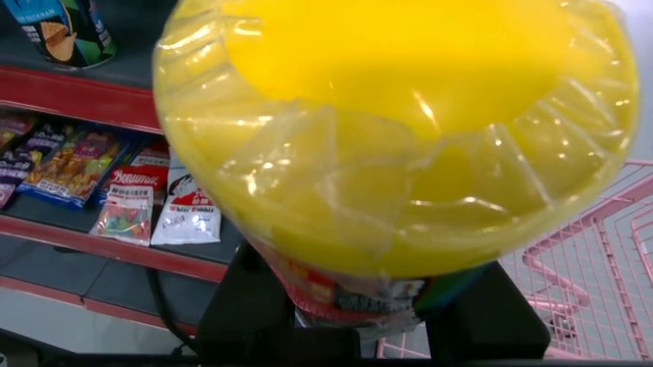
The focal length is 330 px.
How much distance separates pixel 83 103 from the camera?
0.325 meters

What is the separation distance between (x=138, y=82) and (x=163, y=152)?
19.86 inches

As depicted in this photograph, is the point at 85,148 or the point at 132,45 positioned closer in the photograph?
the point at 132,45

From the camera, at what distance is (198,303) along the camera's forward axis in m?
1.004

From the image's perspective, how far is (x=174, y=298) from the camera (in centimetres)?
101.0

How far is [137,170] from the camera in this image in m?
0.724

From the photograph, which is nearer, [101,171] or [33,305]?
[101,171]

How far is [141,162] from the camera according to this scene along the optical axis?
0.751 m

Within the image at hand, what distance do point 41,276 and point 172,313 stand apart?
45.0 centimetres

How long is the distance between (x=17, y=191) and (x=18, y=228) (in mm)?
84

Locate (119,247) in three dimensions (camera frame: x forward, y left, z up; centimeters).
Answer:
(67.7, 41.3, -12.5)

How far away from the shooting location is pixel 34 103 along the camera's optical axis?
338mm

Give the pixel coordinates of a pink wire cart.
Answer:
[612,266]

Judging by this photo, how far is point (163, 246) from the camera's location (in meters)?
0.669

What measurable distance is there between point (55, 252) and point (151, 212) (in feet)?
2.198

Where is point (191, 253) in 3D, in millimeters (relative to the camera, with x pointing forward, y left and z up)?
(661, 262, -134)

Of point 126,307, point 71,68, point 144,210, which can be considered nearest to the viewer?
point 71,68

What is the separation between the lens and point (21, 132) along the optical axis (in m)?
0.819

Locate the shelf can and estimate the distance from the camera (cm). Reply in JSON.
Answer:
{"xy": [66, 30], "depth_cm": 29.0}
